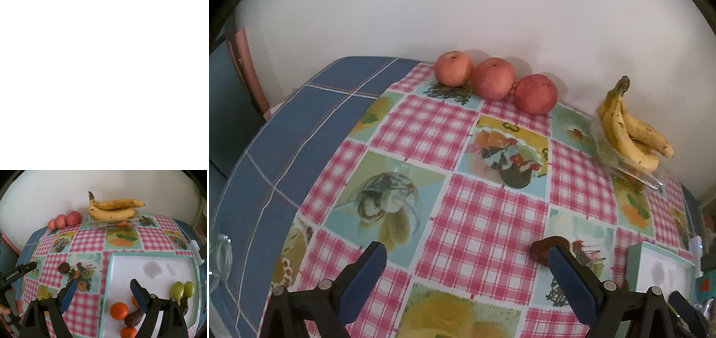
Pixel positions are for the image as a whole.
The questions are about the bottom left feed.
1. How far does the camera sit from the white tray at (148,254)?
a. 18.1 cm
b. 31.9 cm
a.
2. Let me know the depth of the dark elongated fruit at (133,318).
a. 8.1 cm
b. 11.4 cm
b.
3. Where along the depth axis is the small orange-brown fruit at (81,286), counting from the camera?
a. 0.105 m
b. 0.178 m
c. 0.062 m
b.
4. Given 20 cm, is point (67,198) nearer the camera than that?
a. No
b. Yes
a.
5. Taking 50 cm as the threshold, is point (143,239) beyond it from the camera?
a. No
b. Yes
a.
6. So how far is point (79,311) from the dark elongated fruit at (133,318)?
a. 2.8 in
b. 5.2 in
b.
